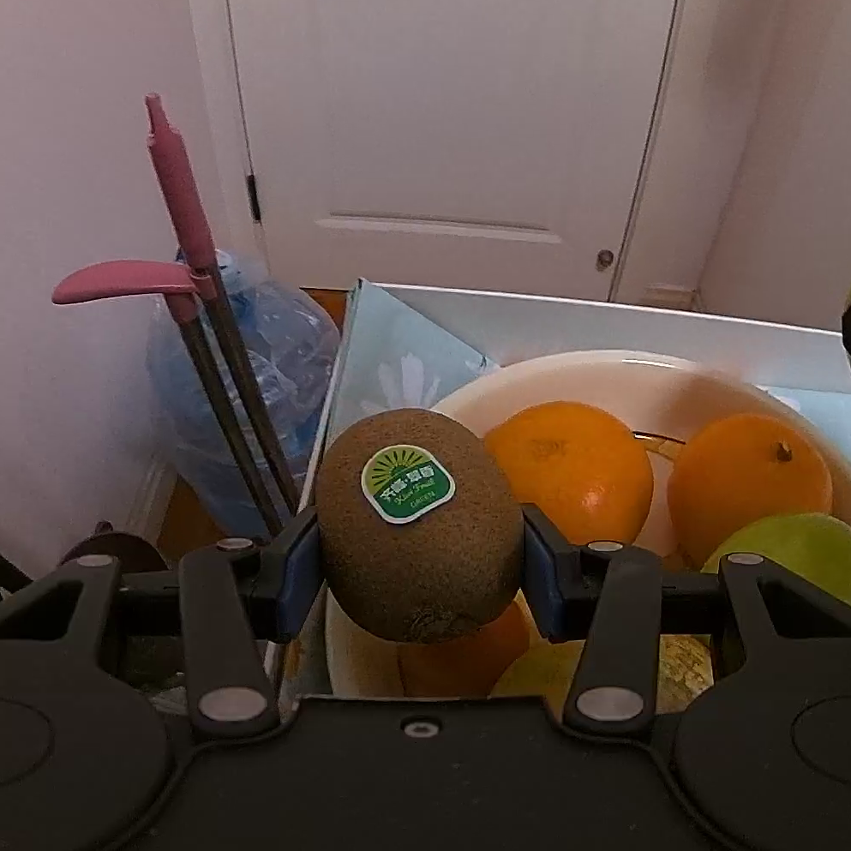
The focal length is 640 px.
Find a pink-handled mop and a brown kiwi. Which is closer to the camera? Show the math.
Pink-handled mop: at (182, 192), depth ~ 34.2 cm
Brown kiwi: at (417, 524), depth ~ 12.4 cm
Comparison: 12.4 < 34.2
Closer: brown kiwi
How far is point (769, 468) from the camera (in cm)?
18.4
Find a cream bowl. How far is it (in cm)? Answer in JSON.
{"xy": [602, 368], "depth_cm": 24.2}
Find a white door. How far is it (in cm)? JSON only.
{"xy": [457, 38], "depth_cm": 99.2}
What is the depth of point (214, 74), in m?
1.058
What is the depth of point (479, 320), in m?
0.265
